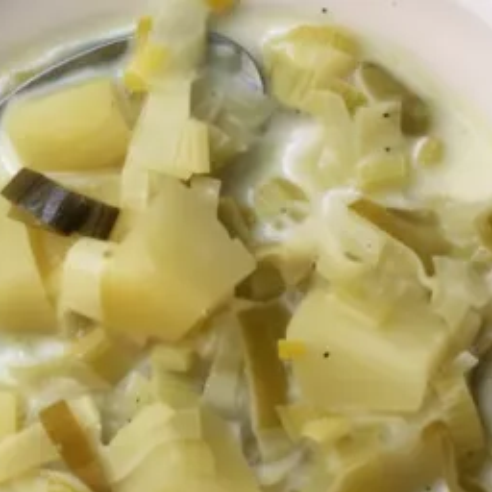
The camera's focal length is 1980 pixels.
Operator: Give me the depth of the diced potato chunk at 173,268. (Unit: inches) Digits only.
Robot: 14.5
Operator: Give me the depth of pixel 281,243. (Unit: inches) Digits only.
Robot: 15.5
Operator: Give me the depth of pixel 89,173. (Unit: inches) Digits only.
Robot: 15.6
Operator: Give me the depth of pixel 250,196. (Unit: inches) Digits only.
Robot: 15.7
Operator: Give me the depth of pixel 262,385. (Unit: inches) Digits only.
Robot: 14.8
